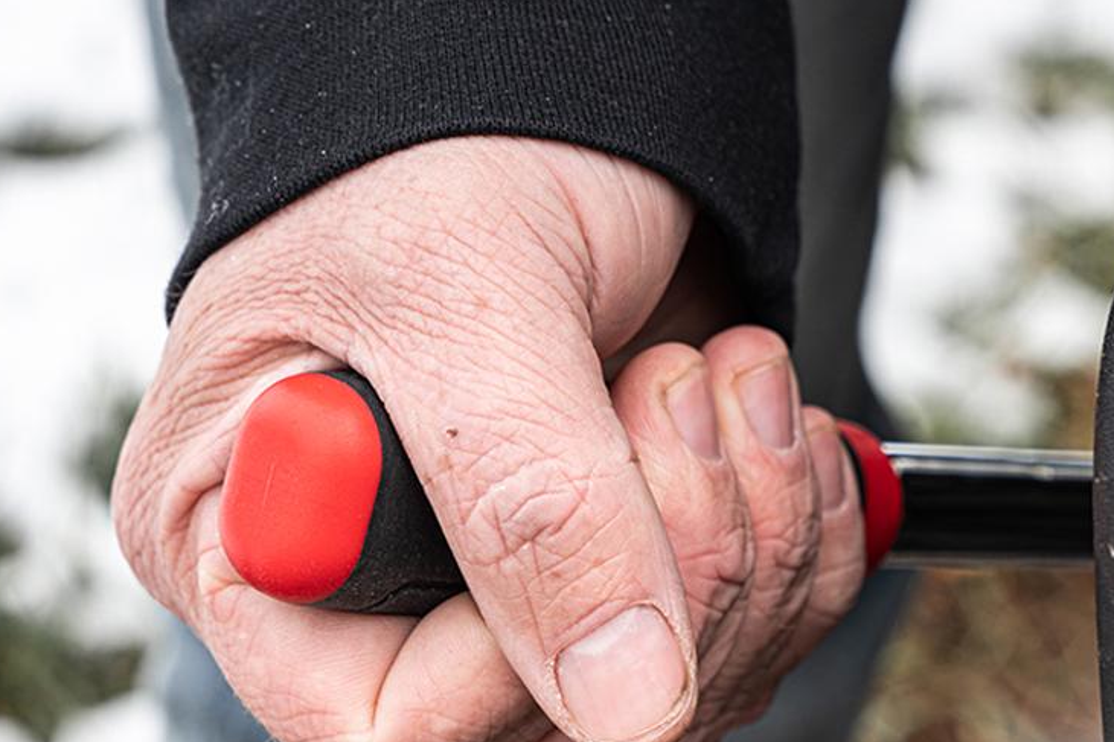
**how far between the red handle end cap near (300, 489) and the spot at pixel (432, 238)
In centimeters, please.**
Around 5.0cm, point to point.

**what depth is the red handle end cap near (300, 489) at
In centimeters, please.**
Estimated at 47.3cm.

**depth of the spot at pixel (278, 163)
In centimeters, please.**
I'd say 51.3cm.

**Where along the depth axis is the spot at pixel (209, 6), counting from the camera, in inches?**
Looks like 21.5in.

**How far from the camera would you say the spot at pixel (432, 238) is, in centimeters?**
Roughly 50.1cm.

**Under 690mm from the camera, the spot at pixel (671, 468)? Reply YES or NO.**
YES

